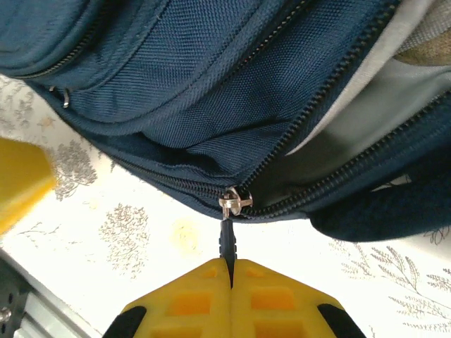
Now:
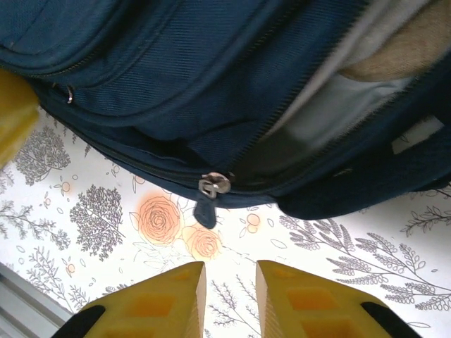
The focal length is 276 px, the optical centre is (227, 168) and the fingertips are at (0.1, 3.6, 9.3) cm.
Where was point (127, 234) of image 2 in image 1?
[156, 255]
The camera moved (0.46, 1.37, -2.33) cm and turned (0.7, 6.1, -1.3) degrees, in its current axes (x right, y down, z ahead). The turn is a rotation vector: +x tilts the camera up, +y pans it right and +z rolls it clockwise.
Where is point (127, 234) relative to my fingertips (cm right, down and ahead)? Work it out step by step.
Same point in image 1: (156, 255)
Lens distortion: small
Corrected for the turn = (156, 255) rotated by (-0.7, -6.1, 1.3) degrees = (121, 260)
Shift in y = 260 - 234 = 26 px
Pixels from centre = 260 - 168 = 92 px
Depth = (focal length * move down - pixels from centre * move ahead) / shift = (276 * 1.37 - 92 * (-2.33)) / 26 = (378.12 - (-214.36)) / 26 = 592.48 / 26 = 22.8 cm
Right of the camera = (x - centre x) * depth / focal length = (127 - 227) * 22.8 / 276 = -8.3 cm
Down from the camera = (y - centre y) * depth / focal length = (234 - 168) * 22.8 / 276 = 5.5 cm
From the fingertips = (right, down, depth) - fingertips = (-8.3, 5.5, 22.8) - (0.1, 3.6, 9.3) = (-8.4, 1.9, 13.5) cm
Is that point where the fingertips would close? no
